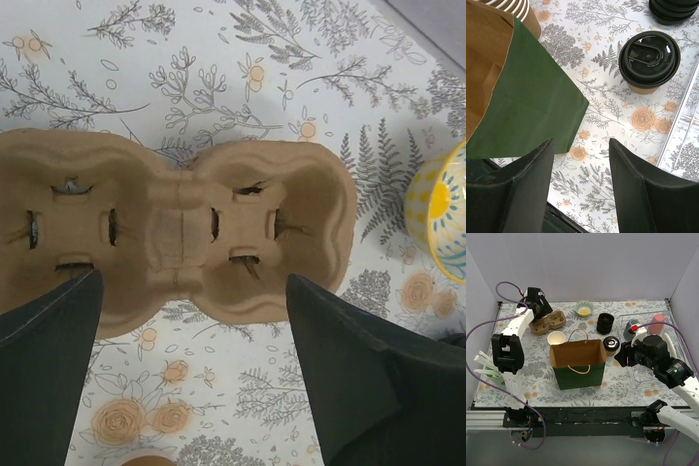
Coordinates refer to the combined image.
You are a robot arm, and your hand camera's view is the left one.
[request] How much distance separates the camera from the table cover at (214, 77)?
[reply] 260 millimetres
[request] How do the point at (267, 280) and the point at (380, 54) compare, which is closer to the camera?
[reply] the point at (267, 280)
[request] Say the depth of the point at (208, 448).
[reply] 312 millimetres
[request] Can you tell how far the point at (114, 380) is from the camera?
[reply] 269 millimetres
